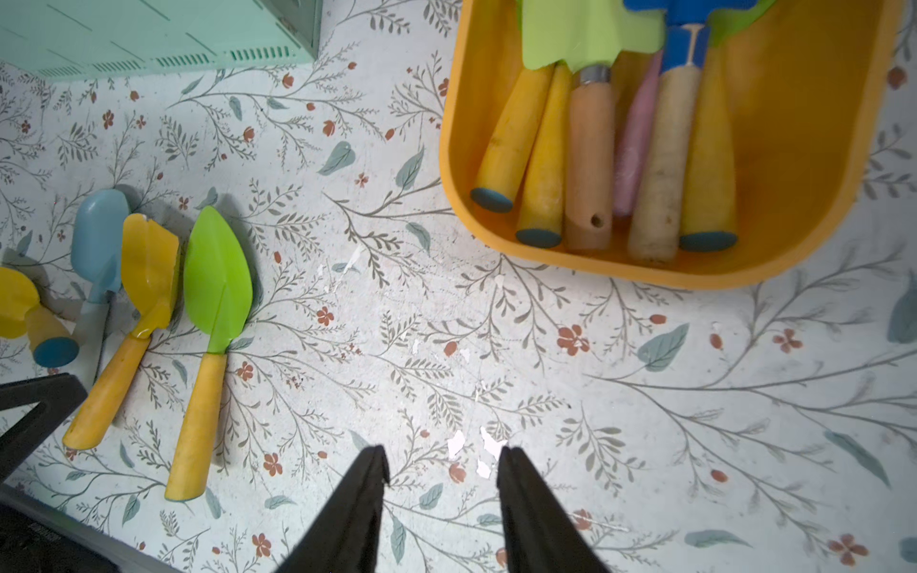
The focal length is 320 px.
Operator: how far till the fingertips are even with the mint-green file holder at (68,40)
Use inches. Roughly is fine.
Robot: 10 inches ahead.
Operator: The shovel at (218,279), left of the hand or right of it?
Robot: Confirmed: left.
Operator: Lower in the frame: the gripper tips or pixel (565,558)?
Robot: In the frame, pixel (565,558) appears lower than the gripper tips.
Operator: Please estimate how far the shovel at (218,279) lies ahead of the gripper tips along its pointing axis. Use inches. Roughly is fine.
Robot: The shovel at (218,279): 7 inches.
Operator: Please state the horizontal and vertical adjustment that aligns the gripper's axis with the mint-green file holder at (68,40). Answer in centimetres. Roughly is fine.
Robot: You'd move 31 centimetres left and 13 centimetres up.
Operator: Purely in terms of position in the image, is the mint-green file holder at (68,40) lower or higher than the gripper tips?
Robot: In the image, the mint-green file holder at (68,40) appears higher than the gripper tips.
